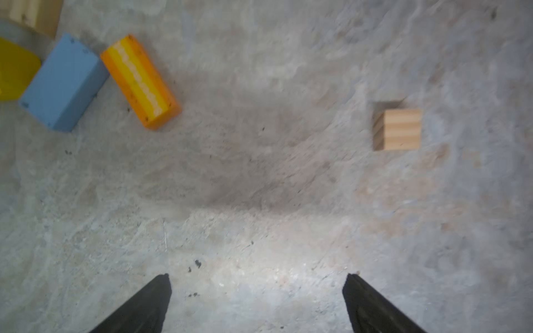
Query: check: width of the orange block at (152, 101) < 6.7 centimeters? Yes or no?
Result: yes
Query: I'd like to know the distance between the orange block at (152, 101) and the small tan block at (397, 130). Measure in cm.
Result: approximately 18.9 centimeters
